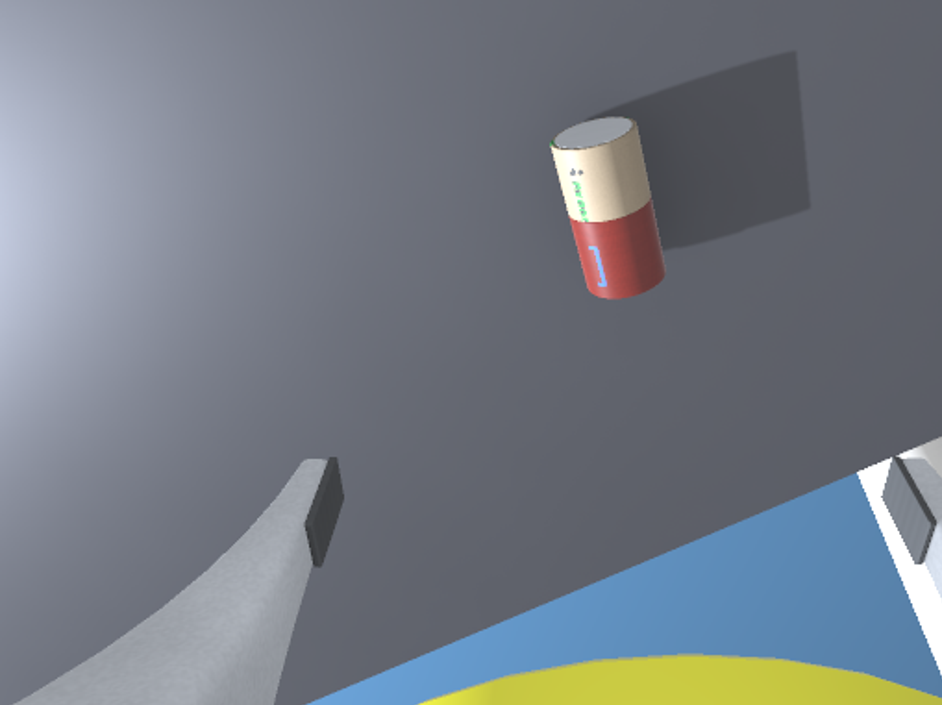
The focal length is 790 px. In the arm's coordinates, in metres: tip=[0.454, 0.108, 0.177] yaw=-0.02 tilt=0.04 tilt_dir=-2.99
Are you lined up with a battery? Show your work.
Battery: pixel (609, 206)
Going straight down, the gripper lands at: (606, 212)
Gap right in the picture ≈ 0.001 m
Gap up in the picture ≈ 0.002 m
Picture right, in the arm's axes = (cos(yaw), sin(yaw)) = (cos(-0.02), sin(-0.02)) = (1.000, -0.020)
Picture up, in the arm's axes = (-sin(yaw), cos(yaw)) = (0.020, 1.000)
Move = gap right × picture right + gap up × picture up = 0.001 × (1.000, -0.020) + 0.002 × (0.020, 1.000) = (0.001, 0.002) m
Goal = tip + move = (0.454, 0.108) + (0.001, 0.002) = (0.455, 0.110) m
Distance to move = √(0.001² + 0.002²) = 0.002 m
Lined up (within 0.02 m)? 0.002 < 0.02, so yes
